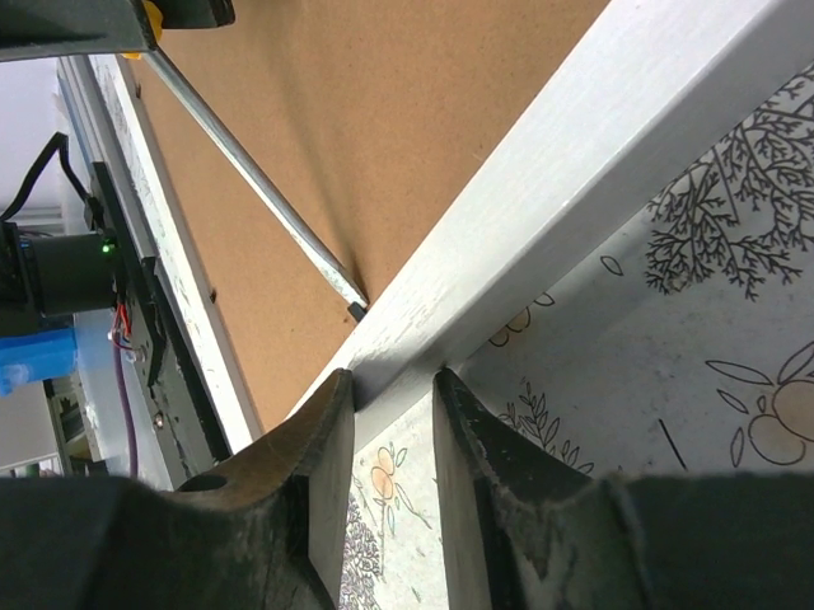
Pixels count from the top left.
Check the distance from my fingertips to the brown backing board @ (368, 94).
approximately 3.3 in
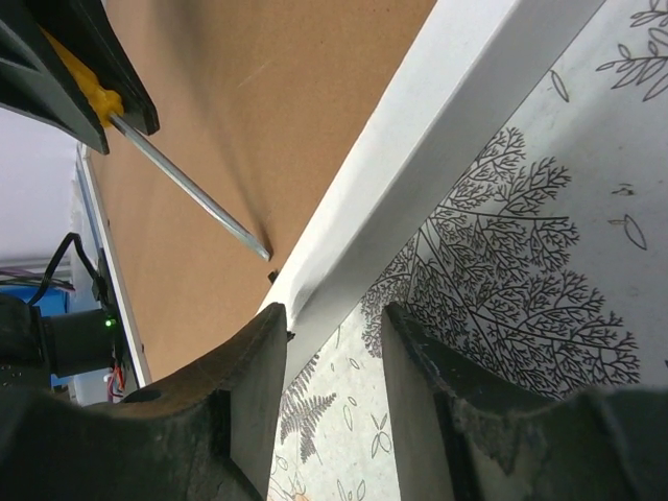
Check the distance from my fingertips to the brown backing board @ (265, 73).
approximately 3.5 in
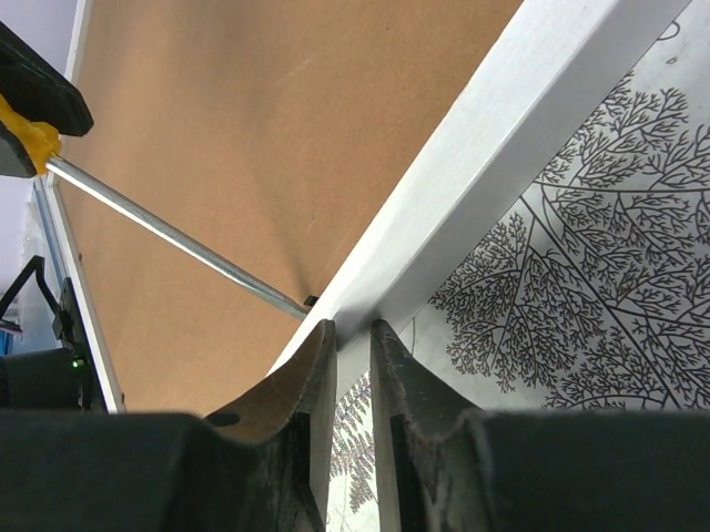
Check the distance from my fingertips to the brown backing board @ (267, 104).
approximately 3.6 in
